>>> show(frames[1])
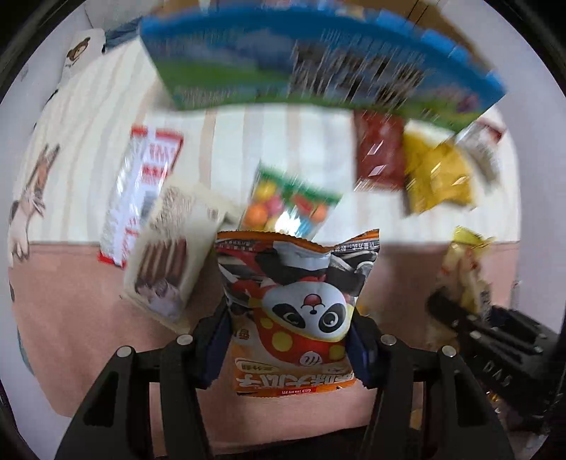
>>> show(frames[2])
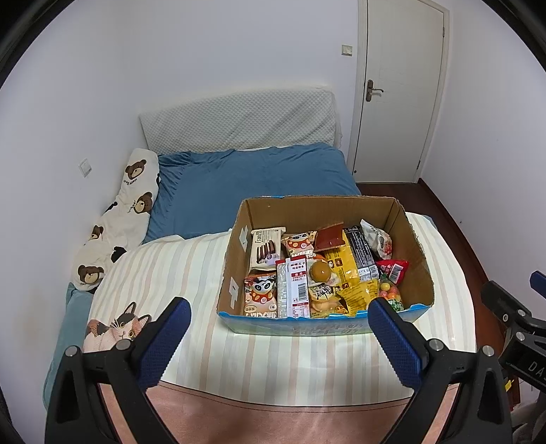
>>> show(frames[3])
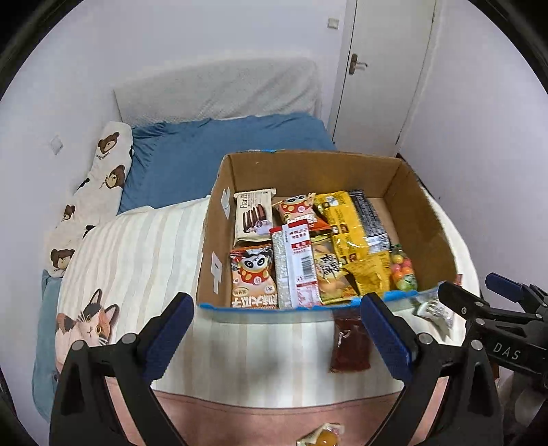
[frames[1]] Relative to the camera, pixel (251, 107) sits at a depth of 20.8 cm.
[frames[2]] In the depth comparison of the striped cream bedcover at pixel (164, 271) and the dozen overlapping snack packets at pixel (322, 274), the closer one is the dozen overlapping snack packets.
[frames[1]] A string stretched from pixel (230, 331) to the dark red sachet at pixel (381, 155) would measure 22.7 cm.
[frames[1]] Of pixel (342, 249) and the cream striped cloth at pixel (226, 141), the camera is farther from the cream striped cloth at pixel (226, 141).
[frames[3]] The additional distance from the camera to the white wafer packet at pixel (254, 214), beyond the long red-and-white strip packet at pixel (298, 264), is 6.8 cm.
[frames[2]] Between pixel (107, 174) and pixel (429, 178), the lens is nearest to pixel (107, 174).
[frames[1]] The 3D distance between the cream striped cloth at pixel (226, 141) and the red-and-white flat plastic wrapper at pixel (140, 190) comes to 10.8 cm.
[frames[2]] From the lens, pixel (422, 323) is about 30.7 cm away.
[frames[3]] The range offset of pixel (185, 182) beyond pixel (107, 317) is 71.5 cm.
